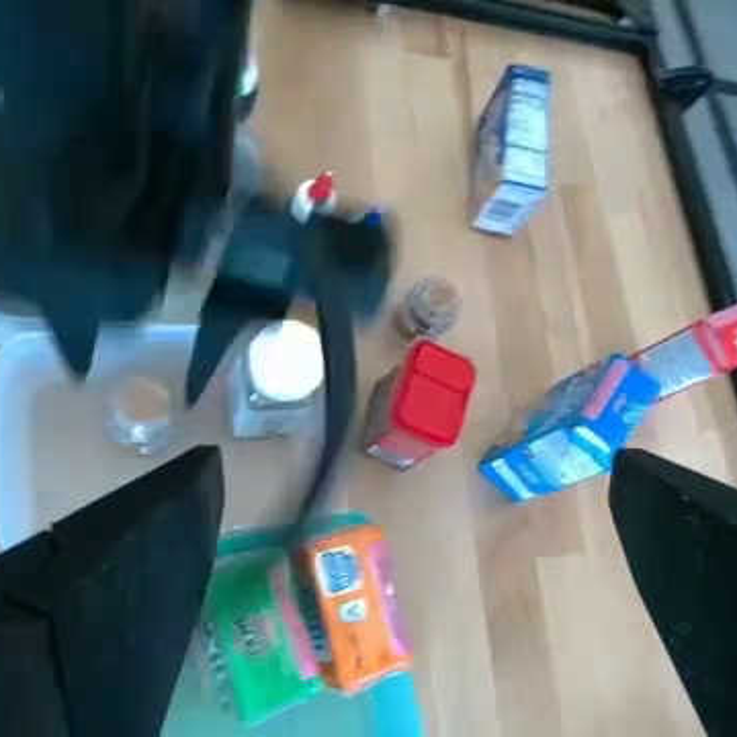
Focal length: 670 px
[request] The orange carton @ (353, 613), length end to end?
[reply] 7.1cm
